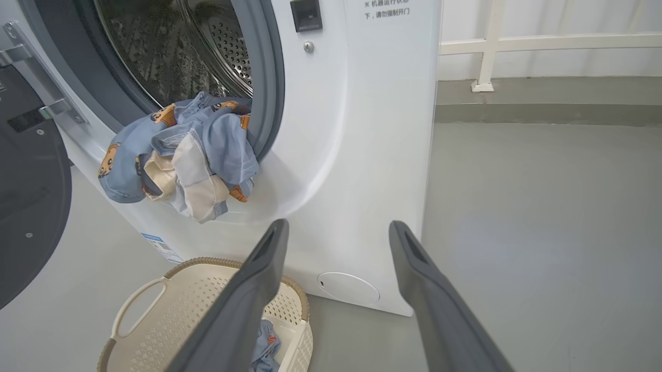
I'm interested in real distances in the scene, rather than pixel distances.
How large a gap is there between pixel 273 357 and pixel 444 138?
2.568 feet

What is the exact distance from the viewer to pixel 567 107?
76.5 centimetres

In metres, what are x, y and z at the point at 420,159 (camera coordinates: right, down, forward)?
(0.075, -0.022, 0.211)

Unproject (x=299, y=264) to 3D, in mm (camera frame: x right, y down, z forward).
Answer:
(-49, 124, 402)

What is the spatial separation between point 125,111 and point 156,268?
0.442 m

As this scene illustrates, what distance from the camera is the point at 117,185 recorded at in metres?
0.302

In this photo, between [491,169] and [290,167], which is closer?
[290,167]

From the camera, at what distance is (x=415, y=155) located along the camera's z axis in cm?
21.0

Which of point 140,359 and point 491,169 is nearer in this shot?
point 140,359

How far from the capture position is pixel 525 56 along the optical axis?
90.6cm

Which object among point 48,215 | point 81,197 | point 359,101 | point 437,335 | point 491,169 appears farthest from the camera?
point 81,197

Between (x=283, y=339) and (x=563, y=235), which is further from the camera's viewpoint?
(x=563, y=235)

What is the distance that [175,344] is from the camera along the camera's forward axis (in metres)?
0.430

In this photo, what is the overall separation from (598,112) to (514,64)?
0.329 metres

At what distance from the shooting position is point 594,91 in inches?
30.85

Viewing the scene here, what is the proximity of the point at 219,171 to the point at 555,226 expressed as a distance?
2.140ft

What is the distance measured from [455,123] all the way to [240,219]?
0.824 metres

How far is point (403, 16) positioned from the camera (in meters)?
0.150

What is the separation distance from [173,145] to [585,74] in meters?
1.311

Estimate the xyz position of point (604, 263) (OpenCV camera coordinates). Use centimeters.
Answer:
(50.4, 14.2, 44.0)

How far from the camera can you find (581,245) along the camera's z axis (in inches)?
18.70

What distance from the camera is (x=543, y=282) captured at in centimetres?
43.8

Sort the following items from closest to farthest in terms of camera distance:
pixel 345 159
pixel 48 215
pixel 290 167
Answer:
pixel 345 159 → pixel 290 167 → pixel 48 215
